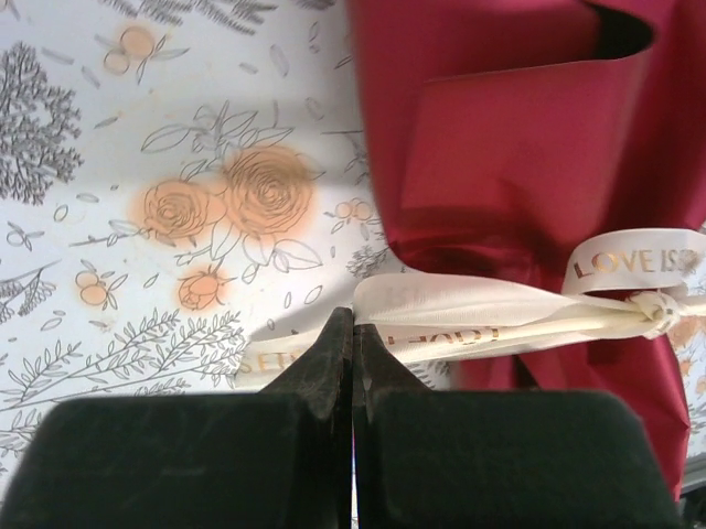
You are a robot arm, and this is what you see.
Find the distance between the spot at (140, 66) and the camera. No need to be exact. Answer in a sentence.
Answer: The camera is separated from the spot at (140, 66) by 17 centimetres.
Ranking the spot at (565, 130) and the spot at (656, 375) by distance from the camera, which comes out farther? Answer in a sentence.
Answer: Of the spot at (565, 130) and the spot at (656, 375), the camera is farther from the spot at (656, 375).
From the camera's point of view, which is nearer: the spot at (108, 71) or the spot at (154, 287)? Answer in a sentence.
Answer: Between the spot at (108, 71) and the spot at (154, 287), the lens is nearest to the spot at (108, 71).
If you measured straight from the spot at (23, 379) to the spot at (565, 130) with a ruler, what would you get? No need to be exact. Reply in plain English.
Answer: Straight-line distance, the spot at (23, 379) to the spot at (565, 130): 24 centimetres.
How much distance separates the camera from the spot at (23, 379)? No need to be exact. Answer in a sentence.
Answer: Looking through the camera, the spot at (23, 379) is about 19 centimetres away.
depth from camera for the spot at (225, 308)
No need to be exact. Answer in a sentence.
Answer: From the lens, the spot at (225, 308) is about 21 centimetres away.
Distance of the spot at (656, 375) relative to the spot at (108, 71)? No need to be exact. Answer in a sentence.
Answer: As the crow flies, the spot at (108, 71) to the spot at (656, 375) is 29 centimetres.
